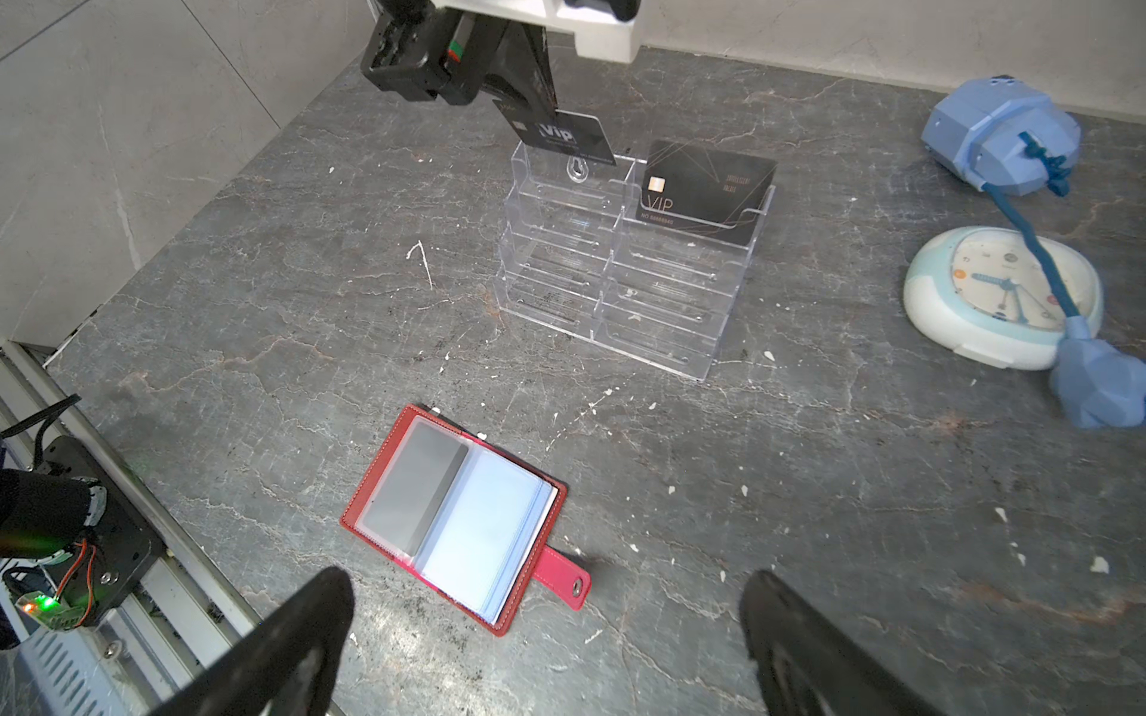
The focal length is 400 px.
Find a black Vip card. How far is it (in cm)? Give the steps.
Location: (702, 187)
Edges: (644, 176), (763, 204)
Span in the image = sqrt((763 - 644)^2 + (204 - 176)^2) = 122 px
Real span: about 8.5 cm
Distance from the camera = focal length * real span / span in the image = 400 * 8.5 / 122 = 27.9 cm
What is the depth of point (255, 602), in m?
0.318
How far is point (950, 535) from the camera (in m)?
0.258
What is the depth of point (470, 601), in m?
0.285
